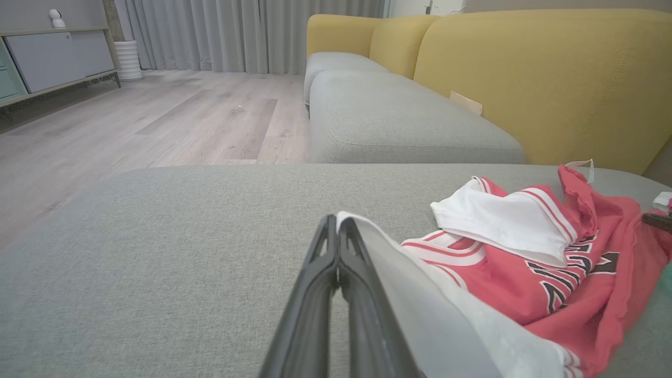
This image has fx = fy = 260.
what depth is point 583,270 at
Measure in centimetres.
21.0

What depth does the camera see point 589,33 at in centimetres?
56.9

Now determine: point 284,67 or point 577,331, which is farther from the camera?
point 284,67

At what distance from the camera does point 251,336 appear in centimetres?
18.0

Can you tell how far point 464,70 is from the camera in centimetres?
103.8

